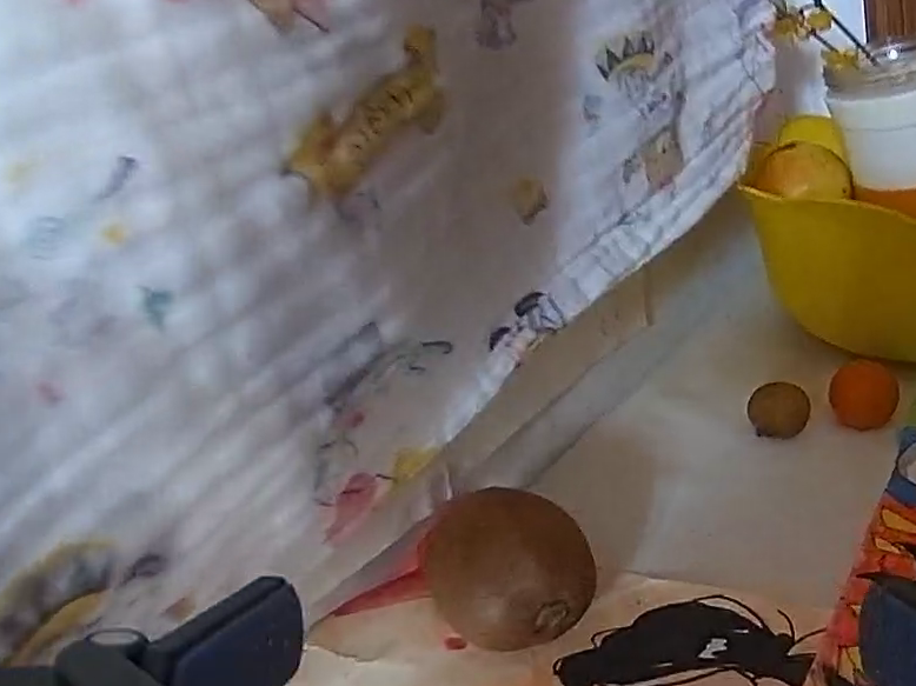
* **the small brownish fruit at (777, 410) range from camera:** 39 centimetres
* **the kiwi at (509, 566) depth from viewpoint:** 28 centimetres
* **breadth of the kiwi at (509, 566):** 6 centimetres
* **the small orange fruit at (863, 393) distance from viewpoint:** 39 centimetres
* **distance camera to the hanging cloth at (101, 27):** 14 centimetres
